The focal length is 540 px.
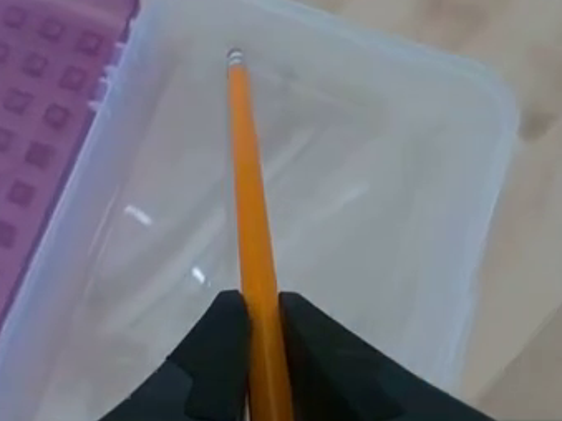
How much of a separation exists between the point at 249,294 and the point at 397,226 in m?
0.119

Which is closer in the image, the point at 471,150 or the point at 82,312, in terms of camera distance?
the point at 82,312

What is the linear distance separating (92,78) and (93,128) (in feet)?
0.078

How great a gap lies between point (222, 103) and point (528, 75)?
12.3 centimetres

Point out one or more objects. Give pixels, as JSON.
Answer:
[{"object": "clear box", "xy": [343, 206]}]

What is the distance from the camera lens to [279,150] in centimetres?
21.0

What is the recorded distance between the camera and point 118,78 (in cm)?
20.2

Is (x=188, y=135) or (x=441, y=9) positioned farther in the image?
(x=441, y=9)

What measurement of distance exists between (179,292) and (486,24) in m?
0.165

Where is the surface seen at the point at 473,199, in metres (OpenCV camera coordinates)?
(0.072, -0.004, 0.215)

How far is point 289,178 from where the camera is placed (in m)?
0.208

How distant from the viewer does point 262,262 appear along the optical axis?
105mm

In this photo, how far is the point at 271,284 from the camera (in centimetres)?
10.2

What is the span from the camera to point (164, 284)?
19.3 centimetres

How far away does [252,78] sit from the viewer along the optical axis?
0.216 m

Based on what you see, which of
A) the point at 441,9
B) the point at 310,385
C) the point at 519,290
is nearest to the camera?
the point at 310,385

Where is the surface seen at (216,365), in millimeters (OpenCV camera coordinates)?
(-9, 21, 72)

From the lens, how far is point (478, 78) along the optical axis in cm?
22.6
